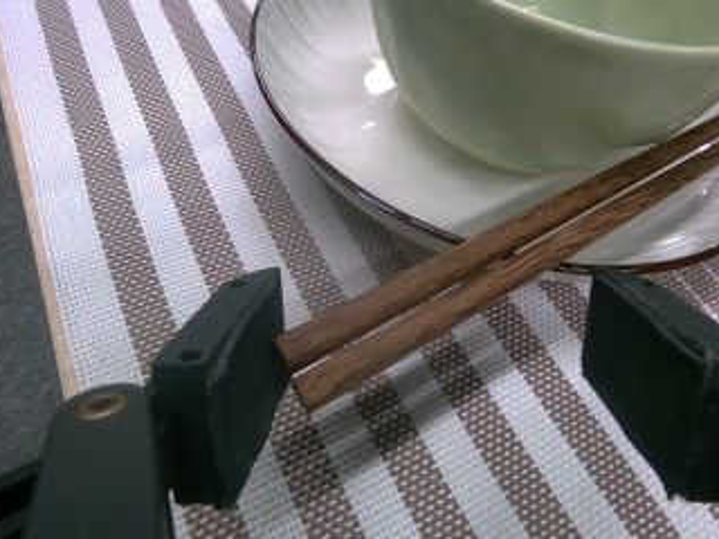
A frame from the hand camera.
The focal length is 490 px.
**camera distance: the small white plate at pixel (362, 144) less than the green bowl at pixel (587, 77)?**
Nope.

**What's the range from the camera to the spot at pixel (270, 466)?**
Approximately 11.8 cm.

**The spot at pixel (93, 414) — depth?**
Approximately 6.5 cm.

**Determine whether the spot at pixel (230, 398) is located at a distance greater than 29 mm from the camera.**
Yep.

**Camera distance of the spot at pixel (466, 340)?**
Approximately 13.9 cm.

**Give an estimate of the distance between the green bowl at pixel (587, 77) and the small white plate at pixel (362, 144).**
Approximately 8.0 cm.

